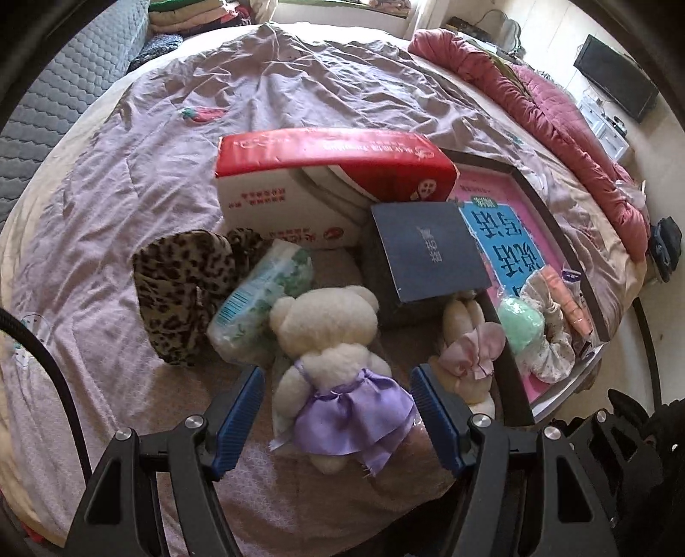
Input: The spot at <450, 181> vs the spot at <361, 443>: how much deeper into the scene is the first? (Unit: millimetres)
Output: 67 mm
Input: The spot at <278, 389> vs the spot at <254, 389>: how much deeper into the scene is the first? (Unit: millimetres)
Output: 24 mm
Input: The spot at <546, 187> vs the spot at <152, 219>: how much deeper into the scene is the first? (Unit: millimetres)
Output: 148 mm
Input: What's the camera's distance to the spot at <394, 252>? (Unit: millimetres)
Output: 160 mm
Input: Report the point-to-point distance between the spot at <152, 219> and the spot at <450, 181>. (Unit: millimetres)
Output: 267 mm
